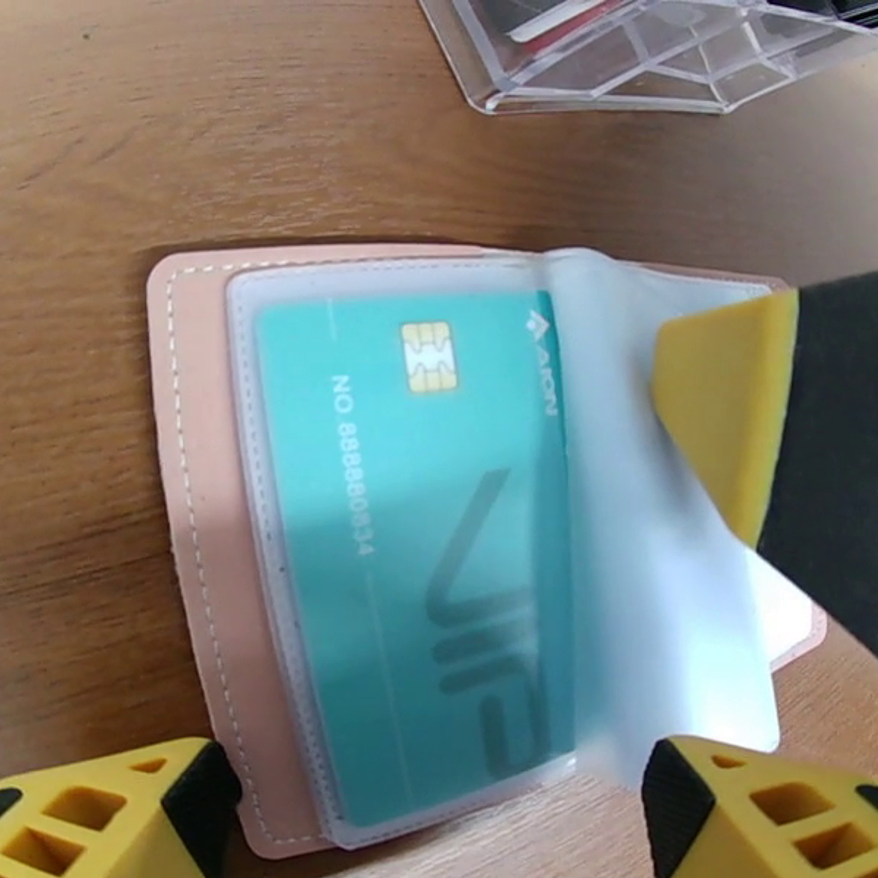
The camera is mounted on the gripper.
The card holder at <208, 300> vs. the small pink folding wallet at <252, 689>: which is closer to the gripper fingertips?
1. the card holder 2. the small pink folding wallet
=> 2. the small pink folding wallet
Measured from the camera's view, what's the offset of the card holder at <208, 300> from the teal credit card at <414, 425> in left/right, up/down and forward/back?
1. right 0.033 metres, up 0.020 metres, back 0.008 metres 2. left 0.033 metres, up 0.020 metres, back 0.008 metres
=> 2. left 0.033 metres, up 0.020 metres, back 0.008 metres
